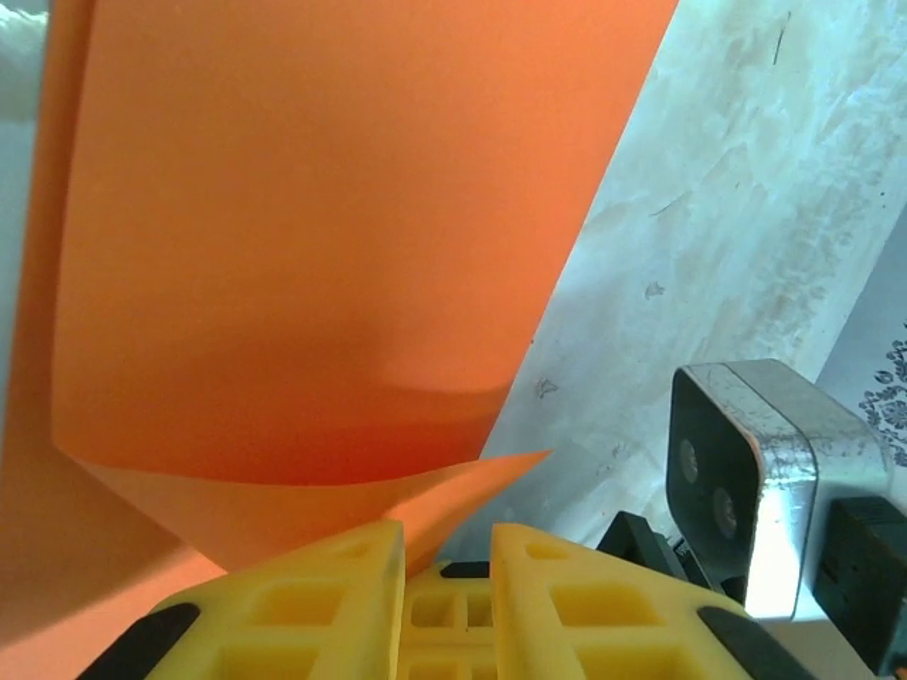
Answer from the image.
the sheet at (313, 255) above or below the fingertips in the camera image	above
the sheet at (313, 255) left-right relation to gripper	left
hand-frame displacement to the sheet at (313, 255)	left: 0.020 m, up: 0.048 m and forward: 0.009 m
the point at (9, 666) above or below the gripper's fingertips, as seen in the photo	below
